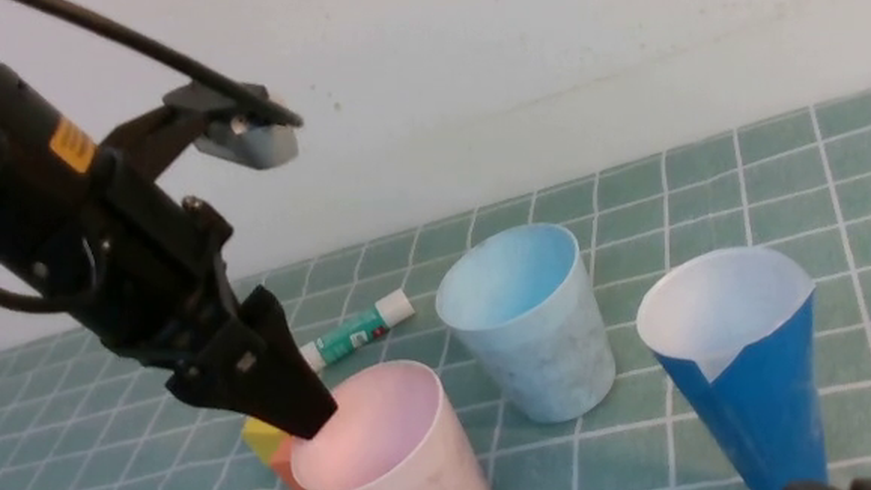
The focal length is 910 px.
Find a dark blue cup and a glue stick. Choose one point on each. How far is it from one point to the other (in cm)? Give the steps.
Dark blue cup: at (746, 372), depth ≈ 30.0 cm
Glue stick: at (354, 332), depth ≈ 63.4 cm
Difference across the image ≈ 17.2 cm
Depth difference = 63.4 - 30.0 = 33.4 cm
Total distance = sqrt(difference across the image^2 + depth difference^2) = sqrt(17.2^2 + 33.4^2) = 37.6 cm
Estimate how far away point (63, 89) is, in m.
0.69
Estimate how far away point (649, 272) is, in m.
0.56
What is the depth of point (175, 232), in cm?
33.9
